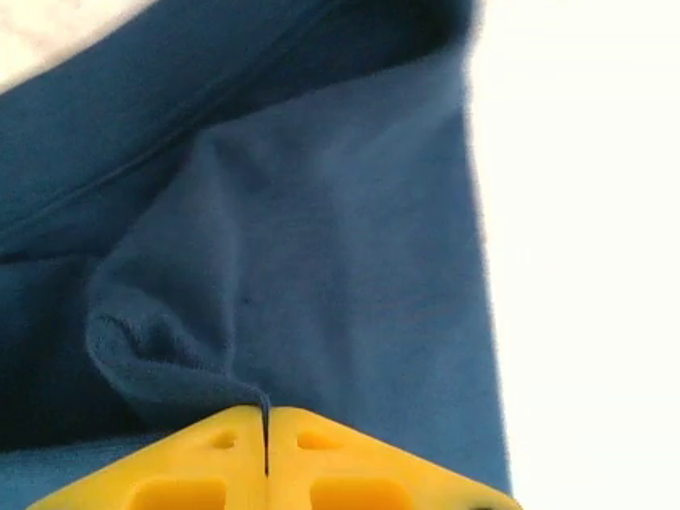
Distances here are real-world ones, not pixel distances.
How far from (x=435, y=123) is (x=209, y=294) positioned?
2.73 inches

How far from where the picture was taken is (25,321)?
123mm

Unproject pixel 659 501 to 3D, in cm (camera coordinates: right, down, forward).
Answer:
(13.4, 10.3, 29.3)

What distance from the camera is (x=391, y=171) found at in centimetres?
15.4

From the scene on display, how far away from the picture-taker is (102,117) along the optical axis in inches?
4.66

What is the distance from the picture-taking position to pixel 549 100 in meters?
0.172

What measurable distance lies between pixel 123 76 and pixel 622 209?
0.155 meters

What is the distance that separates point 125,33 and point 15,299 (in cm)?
5.7

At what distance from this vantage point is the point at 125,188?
125 mm

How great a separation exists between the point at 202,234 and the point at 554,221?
0.111 meters

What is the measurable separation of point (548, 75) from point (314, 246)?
0.077 metres

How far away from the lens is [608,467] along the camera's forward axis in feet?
0.862

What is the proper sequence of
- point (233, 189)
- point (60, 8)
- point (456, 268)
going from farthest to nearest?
1. point (456, 268)
2. point (233, 189)
3. point (60, 8)

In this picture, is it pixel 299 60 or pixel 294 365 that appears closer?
pixel 299 60

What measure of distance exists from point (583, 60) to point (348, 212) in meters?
0.078

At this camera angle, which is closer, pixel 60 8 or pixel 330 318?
pixel 60 8

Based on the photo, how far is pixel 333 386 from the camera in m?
0.161

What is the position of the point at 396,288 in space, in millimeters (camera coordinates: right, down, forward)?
(14, 8, 165)

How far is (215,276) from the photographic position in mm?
127

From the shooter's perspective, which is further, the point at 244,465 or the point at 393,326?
the point at 393,326

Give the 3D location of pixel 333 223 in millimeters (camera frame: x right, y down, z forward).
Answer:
(-2, -7, 149)

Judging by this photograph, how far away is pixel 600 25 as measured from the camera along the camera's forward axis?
0.169 m

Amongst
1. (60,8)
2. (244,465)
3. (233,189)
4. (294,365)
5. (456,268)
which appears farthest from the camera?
(456,268)
